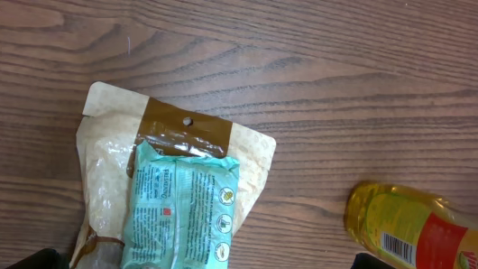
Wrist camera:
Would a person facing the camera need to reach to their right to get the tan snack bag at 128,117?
yes

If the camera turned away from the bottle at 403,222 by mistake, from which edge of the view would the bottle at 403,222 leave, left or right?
right

